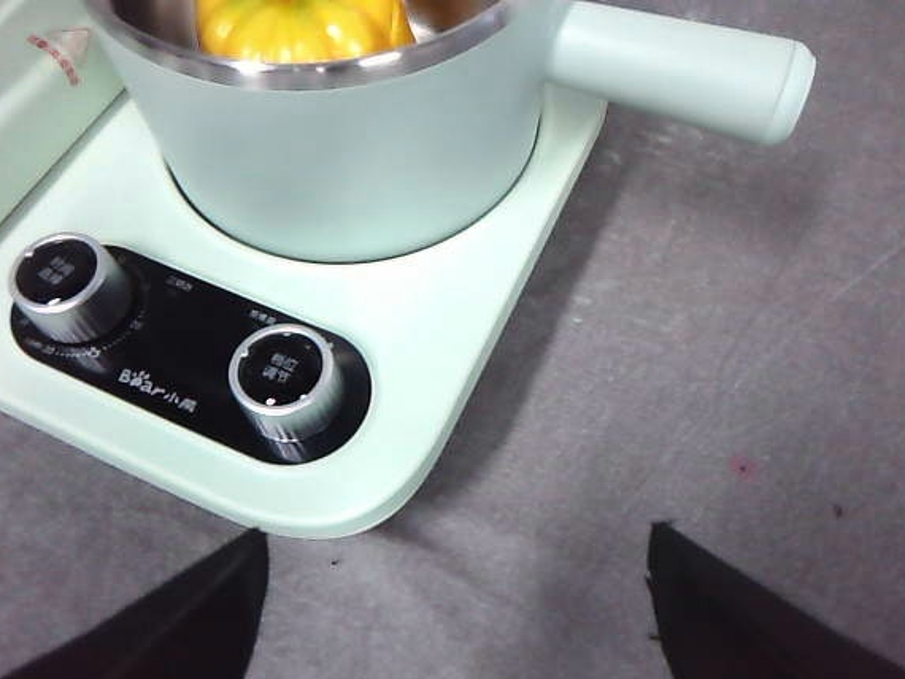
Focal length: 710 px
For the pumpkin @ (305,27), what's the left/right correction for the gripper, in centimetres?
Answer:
left: 5.3 cm
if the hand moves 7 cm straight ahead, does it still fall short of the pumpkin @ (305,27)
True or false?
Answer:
true
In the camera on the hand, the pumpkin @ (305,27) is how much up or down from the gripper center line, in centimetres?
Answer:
up: 9.6 cm
